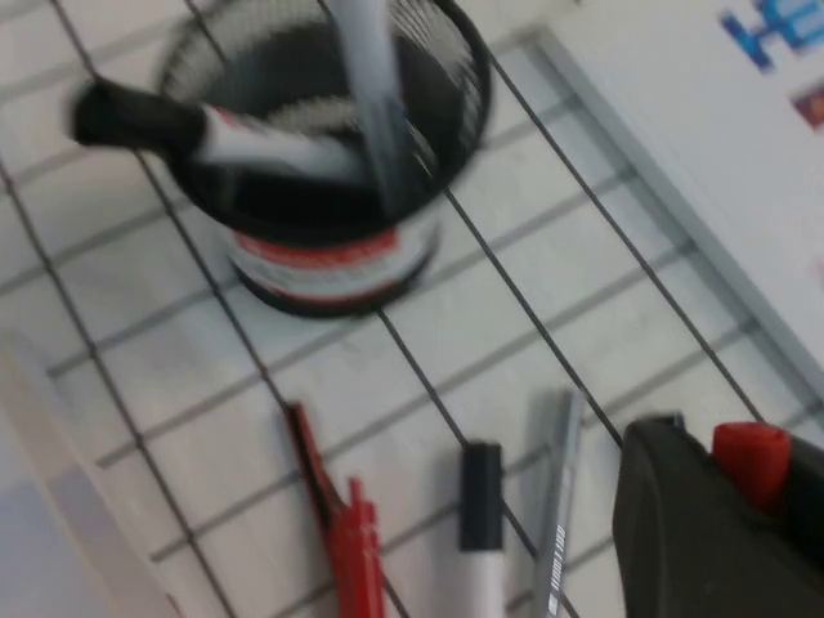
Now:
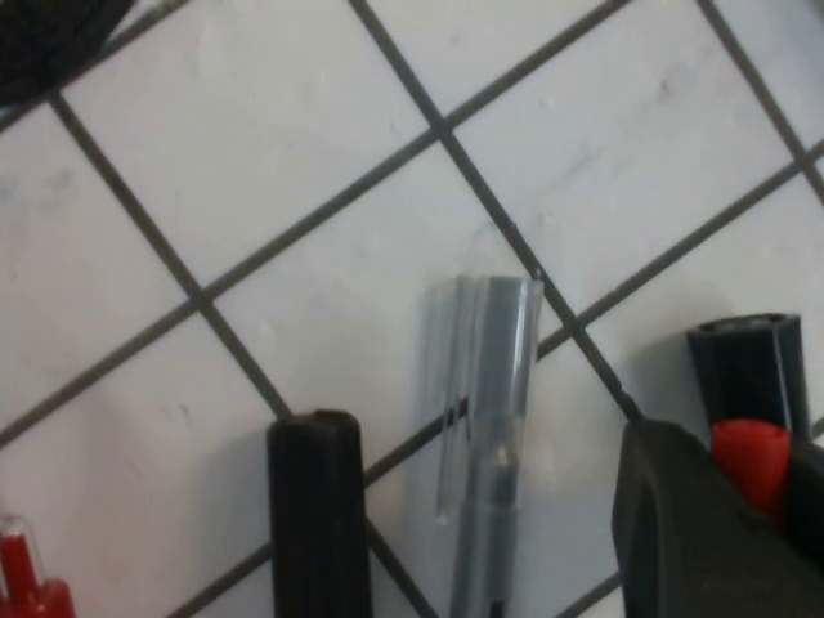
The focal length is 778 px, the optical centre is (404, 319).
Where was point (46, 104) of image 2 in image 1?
[376, 316]
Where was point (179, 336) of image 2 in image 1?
[422, 408]
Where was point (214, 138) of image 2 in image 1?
[441, 325]
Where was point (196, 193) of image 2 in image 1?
[432, 348]
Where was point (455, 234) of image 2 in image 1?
[544, 370]
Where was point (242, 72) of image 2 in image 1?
[454, 300]
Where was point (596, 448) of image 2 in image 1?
[611, 473]
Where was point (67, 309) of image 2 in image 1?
[376, 394]
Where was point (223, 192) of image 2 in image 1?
[444, 348]
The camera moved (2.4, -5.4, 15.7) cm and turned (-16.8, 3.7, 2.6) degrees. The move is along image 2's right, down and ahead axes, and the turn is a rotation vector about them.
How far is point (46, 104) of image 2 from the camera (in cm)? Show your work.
Match in image 1: (376, 316)
Lens distortion: small
With the camera's turn undone = (376, 316) rotated by (16.8, -3.7, -2.6) degrees = (317, 83)
Shift in x = 317 - 46 = 271 px
Pixels from centre = 317 - 404 = -87 px
Depth = (focal length * move right - pixels from centre * move ahead) / shift = (778 * 2.4 - (-87) * 15.7) / 271 = (1867.2 - (-1365.9)) / 271 = 3233.1 / 271 = 11.9 cm
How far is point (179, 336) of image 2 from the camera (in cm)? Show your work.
Match in image 1: (422, 408)
Lens distortion: small
With the camera's turn undone = (422, 408) rotated by (16.8, -3.7, -2.6) degrees = (370, 178)
Shift in x = 370 - 179 = 191 px
Pixels from centre = 370 - 404 = -34 px
Depth = (focal length * move right - pixels from centre * move ahead) / shift = (778 * 2.4 - (-34) * 15.7) / 191 = (1867.2 - (-533.8)) / 191 = 2401 / 191 = 12.6 cm
